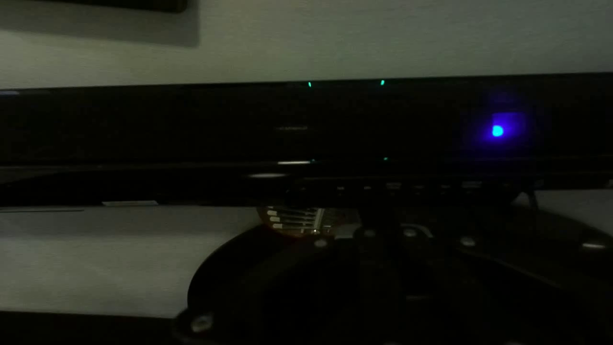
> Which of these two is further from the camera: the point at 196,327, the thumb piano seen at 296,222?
The thumb piano seen at 296,222 is further away.
